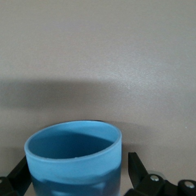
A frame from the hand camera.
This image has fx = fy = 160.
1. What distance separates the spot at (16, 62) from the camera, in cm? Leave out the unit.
16.3
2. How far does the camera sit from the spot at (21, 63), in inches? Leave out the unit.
6.4
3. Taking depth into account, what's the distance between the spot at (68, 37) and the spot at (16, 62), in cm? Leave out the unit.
6.1
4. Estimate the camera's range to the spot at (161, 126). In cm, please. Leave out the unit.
17.2
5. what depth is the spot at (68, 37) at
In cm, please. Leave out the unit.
16.2
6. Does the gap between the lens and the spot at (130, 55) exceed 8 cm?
yes
